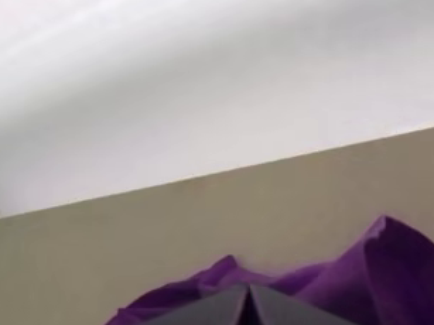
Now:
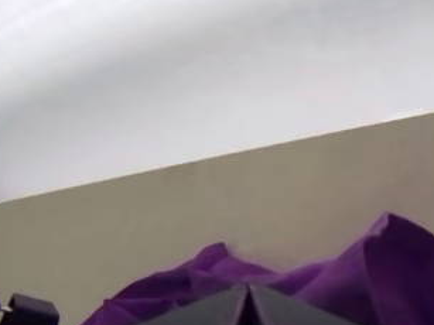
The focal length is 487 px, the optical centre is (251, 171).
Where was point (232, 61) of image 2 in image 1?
[240, 77]
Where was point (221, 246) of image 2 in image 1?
[230, 259]
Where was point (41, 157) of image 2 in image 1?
[54, 171]
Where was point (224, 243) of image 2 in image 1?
[233, 256]
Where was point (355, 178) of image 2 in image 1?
[360, 190]
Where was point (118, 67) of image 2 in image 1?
[129, 83]
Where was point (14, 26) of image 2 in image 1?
[28, 43]
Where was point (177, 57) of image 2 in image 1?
[186, 73]
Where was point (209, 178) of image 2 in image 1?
[219, 191]
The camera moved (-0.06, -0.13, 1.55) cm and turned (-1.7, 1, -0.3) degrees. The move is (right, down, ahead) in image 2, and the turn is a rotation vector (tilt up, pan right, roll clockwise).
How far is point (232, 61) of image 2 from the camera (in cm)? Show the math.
Same point in image 1: (240, 77)
Lens distortion: small
Without the rotation = (240, 77) rotated by (1.7, -1, 0.3) degrees = (232, 62)
Parallax in y = 62 − 61 = 1 px, too small to triangulate
Depth by eye ≈ 51.5 cm
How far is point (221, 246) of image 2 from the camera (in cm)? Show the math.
Same point in image 1: (230, 259)
Lens distortion: small
Without the rotation = (230, 259) rotated by (1.7, -1, 0.3) degrees = (221, 244)
Parallax in y = 244 − 246 = -2 px, too small to triangulate
Depth by eye ≈ 47.3 cm
